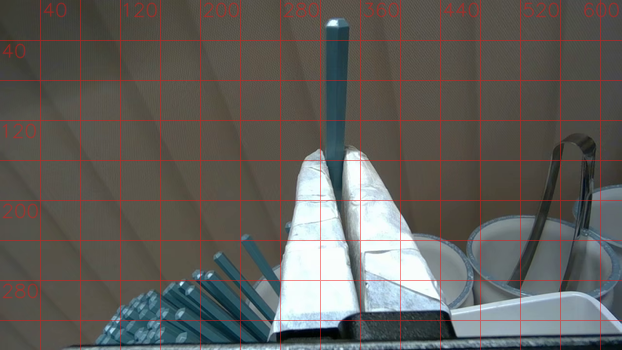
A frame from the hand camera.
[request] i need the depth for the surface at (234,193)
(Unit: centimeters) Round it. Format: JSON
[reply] {"answer_cm": 33}
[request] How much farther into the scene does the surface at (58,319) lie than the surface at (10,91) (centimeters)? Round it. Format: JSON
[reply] {"answer_cm": 13}
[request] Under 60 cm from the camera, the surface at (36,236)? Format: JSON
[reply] {"answer": true}
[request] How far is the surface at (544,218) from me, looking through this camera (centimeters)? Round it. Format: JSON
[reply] {"answer_cm": 30}
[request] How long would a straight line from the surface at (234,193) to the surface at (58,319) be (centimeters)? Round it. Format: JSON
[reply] {"answer_cm": 30}
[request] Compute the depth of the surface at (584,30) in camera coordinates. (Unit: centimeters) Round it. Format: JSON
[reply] {"answer_cm": 27}
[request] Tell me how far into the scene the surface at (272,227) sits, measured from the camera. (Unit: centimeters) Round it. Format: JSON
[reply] {"answer_cm": 35}
